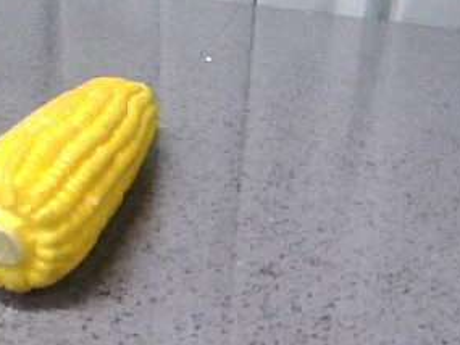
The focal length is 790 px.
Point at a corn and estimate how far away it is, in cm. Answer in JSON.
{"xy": [28, 205], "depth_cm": 26.0}
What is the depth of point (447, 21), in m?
0.720
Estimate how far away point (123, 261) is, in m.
0.308
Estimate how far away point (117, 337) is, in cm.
26.4
